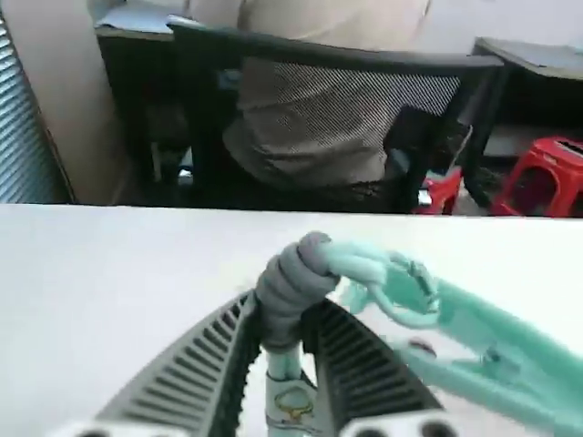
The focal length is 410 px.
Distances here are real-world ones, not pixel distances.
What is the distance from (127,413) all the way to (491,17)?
7.106ft

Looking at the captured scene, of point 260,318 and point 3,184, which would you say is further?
point 3,184

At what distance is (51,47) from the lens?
0.87 metres

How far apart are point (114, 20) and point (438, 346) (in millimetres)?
1414

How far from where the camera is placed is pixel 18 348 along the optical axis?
320 millimetres

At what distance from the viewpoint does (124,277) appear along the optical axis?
0.39m

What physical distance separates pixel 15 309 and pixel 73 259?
7.0 centimetres

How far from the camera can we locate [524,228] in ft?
1.53

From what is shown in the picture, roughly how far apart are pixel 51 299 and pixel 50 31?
0.74m

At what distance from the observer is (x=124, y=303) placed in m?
0.36

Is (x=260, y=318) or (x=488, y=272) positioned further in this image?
(x=488, y=272)

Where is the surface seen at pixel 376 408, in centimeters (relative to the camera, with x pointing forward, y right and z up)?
(8.5, 1.7, -3.8)

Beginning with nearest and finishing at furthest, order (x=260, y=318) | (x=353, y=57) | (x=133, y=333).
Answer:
(x=260, y=318) → (x=133, y=333) → (x=353, y=57)

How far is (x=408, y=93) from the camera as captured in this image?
689 mm

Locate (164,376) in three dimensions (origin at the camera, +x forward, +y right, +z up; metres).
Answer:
(0.089, -0.028, -0.033)

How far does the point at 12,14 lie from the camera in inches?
29.47

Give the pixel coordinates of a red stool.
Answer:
(547,174)

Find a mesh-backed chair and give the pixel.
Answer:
[337, 59]

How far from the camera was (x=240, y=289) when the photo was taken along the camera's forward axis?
0.38 meters
